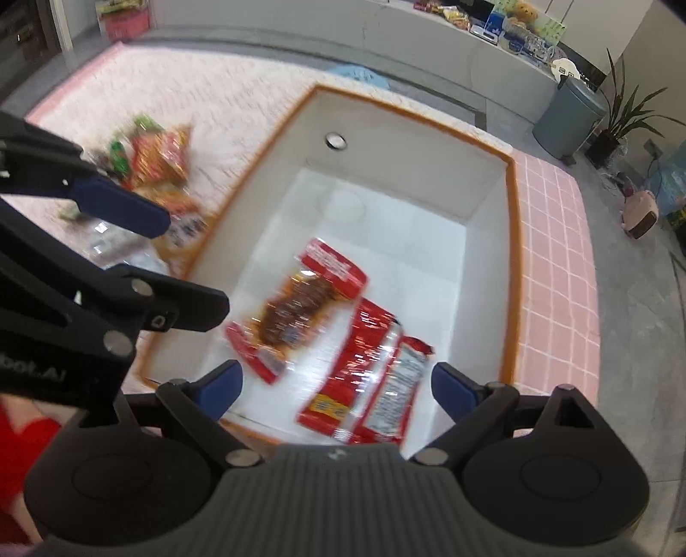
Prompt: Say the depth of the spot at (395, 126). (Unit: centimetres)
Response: Seen from the camera, the spot at (395, 126) lies at a depth of 28.8 cm.

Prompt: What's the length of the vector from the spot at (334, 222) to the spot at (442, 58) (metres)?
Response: Measured in 3D, the distance from the spot at (334, 222) to the spot at (442, 58) is 1.502 m.

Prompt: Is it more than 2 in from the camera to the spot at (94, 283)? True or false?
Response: True.

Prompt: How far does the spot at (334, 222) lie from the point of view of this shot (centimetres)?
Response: The estimated depth of the spot at (334, 222) from the camera is 34.0 cm.

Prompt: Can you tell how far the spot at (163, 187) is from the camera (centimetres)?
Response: The spot at (163, 187) sits 31.9 cm from the camera.

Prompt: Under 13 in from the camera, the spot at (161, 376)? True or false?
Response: True.

